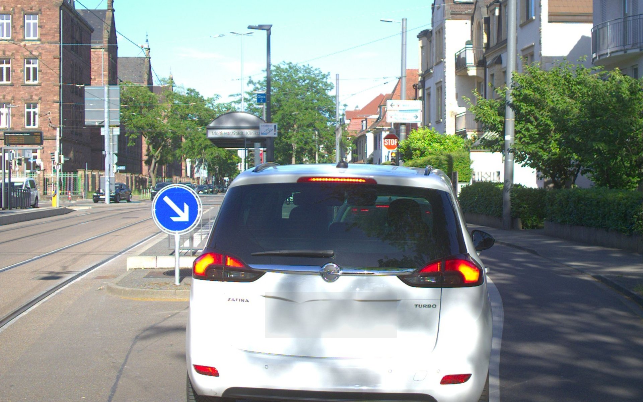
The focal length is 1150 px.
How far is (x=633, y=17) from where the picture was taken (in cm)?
3799

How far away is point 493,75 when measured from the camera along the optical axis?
6364 centimetres

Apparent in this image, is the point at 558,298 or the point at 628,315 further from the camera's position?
the point at 558,298

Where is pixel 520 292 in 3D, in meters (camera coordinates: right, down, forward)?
(2.87, 1.36, 16.36)

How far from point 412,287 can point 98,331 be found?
20.3 ft

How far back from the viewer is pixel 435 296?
621 centimetres

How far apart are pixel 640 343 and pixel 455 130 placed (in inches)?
2211

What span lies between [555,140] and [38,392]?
2770cm

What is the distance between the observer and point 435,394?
6177 mm

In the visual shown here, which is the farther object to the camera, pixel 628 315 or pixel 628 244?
pixel 628 244

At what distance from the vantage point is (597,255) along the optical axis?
24.0 meters

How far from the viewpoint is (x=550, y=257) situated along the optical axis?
23963mm

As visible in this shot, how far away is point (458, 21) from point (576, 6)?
57.4 feet

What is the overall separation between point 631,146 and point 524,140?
5275 mm

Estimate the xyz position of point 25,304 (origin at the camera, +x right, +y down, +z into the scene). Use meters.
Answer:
(-3.65, 1.33, 14.25)

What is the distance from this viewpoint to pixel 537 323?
1287 cm

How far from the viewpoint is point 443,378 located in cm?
617

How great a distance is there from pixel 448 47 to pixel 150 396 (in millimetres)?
63315

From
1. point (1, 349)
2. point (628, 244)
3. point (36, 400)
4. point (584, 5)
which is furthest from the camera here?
point (584, 5)

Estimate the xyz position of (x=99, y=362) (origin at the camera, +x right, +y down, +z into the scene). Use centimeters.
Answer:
(-184, 137, 960)

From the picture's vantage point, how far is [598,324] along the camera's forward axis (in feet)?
42.5

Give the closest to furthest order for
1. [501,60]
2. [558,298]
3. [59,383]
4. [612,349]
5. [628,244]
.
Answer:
[59,383], [612,349], [558,298], [628,244], [501,60]
